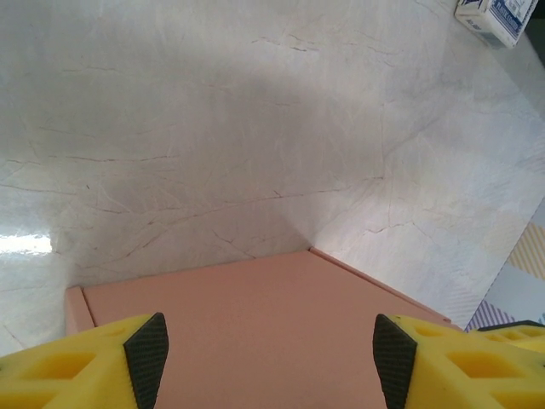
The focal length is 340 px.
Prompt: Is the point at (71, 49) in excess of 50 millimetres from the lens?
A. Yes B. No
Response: A. Yes

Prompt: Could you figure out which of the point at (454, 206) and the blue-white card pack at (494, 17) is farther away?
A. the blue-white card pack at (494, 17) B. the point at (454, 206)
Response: B. the point at (454, 206)

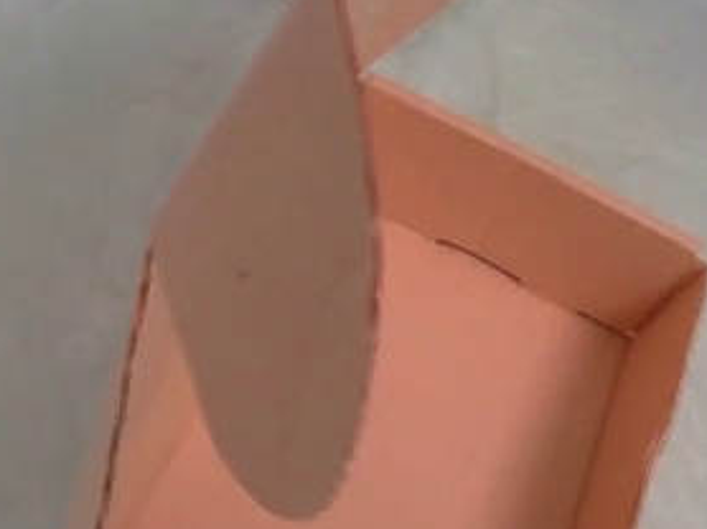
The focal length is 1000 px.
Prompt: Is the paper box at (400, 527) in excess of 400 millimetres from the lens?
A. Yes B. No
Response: B. No

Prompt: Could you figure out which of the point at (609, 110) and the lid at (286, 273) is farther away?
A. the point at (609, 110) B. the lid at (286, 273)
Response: A. the point at (609, 110)

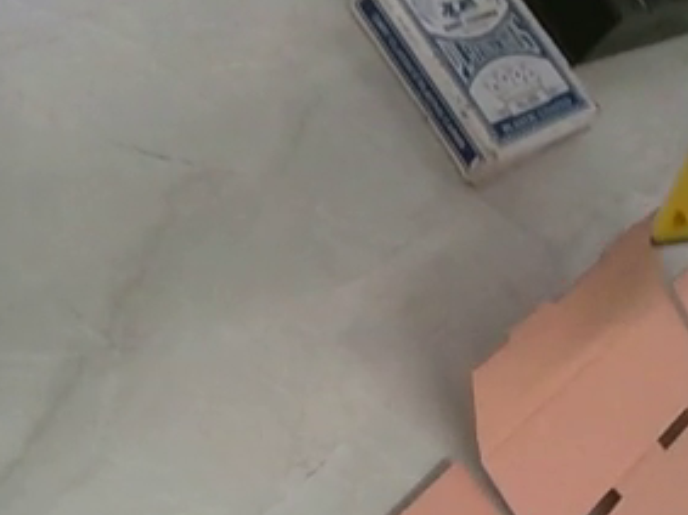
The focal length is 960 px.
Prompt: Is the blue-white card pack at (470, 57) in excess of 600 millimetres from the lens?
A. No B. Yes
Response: A. No

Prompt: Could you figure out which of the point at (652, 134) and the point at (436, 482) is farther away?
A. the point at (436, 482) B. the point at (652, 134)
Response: B. the point at (652, 134)

